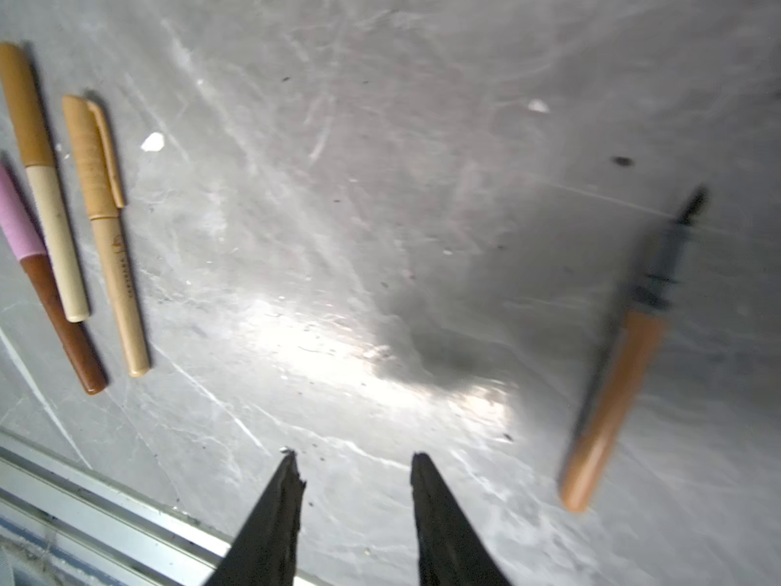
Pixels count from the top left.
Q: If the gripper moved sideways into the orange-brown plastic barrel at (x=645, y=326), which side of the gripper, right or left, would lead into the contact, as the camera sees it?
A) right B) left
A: A
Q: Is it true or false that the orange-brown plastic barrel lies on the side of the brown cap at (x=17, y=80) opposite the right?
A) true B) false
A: B
